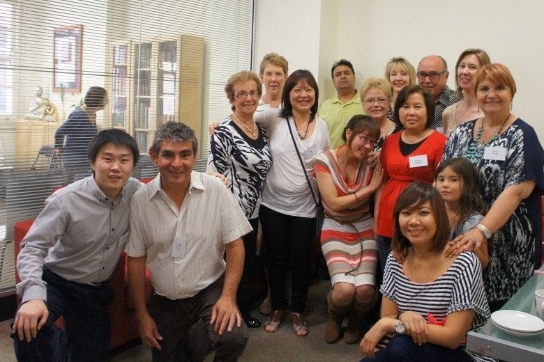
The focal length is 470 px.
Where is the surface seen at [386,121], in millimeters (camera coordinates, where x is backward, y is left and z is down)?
(-2957, -718, -373)

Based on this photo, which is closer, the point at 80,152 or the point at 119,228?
the point at 119,228

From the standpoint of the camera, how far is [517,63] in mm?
3726

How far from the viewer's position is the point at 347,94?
3.58 metres

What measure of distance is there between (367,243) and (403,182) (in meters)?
0.51

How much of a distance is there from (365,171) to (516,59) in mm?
1908

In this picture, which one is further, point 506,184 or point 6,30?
point 6,30

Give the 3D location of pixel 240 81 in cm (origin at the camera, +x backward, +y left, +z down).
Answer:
(-274, 18, -58)

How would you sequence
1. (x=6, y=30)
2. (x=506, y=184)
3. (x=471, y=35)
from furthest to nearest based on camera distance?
(x=471, y=35), (x=6, y=30), (x=506, y=184)

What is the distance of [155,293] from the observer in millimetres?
2265

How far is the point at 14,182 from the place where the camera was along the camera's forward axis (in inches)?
122

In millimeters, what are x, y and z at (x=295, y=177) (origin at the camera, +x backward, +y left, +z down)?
(-2830, -140, -23)

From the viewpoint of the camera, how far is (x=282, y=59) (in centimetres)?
347

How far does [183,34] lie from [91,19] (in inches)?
35.8

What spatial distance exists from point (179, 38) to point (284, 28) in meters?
1.09

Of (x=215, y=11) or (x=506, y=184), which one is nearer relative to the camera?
(x=506, y=184)

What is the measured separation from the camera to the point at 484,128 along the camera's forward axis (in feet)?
7.29

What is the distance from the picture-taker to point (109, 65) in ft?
11.6

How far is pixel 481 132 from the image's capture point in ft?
7.29

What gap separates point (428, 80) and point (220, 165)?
1555 mm

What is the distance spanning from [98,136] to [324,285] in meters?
2.40

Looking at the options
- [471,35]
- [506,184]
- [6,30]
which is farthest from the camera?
[471,35]

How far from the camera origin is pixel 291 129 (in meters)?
2.85
